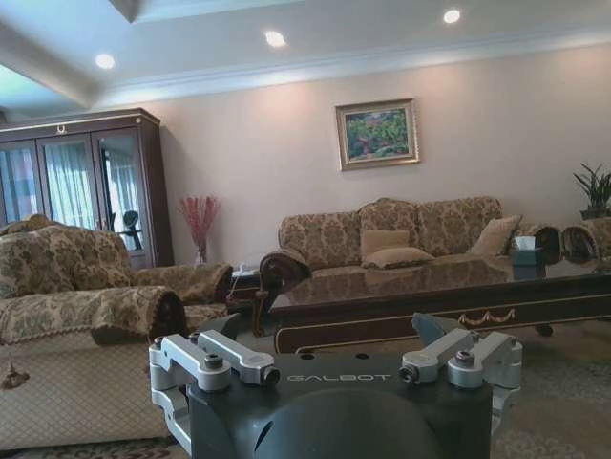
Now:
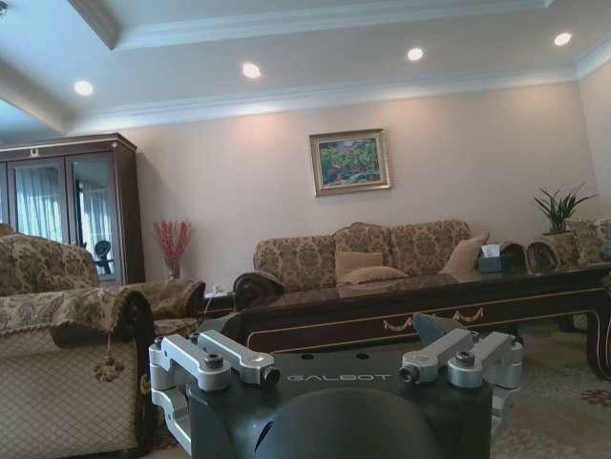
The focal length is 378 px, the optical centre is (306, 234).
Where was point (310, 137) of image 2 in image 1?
[337, 108]
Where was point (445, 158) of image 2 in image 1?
[478, 130]
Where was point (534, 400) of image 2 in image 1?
[562, 403]
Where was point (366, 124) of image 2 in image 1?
[395, 94]
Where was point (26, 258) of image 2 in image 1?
[62, 251]
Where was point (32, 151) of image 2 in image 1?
[59, 128]
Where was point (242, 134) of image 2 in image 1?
[265, 105]
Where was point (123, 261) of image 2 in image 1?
[152, 238]
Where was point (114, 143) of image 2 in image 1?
[137, 119]
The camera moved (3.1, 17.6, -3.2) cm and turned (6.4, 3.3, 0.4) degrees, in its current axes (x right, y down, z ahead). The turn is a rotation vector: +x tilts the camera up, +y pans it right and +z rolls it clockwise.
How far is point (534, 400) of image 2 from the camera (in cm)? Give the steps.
Match in image 1: (562, 403)
Lens distortion: small
Corrected for the turn = (562, 403) rotated by (-6.4, -3.3, -0.4) degrees = (546, 447)
Shift in y = 447 − 400 = 47 px
Pixels from centre = 447 − 234 = 213 px
Depth = (focal length × move down − pixels from centre × move ahead) / shift = (378 × 17.6 − 213 × (-3.2)) / 47 = (6652.8 − (-681.6)) / 47 = 7334.4 / 47 = 156.1 cm
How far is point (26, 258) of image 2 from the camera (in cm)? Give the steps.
Match in image 1: (62, 251)
Lens distortion: small
Corrected for the turn = (62, 251) rotated by (-6.4, -3.3, -0.4) degrees = (27, 297)
Shift in y = 297 − 258 = 39 px
Pixels from centre = 297 − 234 = 63 px
Depth = (focal length × move down − pixels from centre × move ahead) / shift = (378 × 17.6 − 63 × (-3.2)) / 39 = (6652.8 − (-201.6)) / 39 = 6854.4 / 39 = 175.8 cm
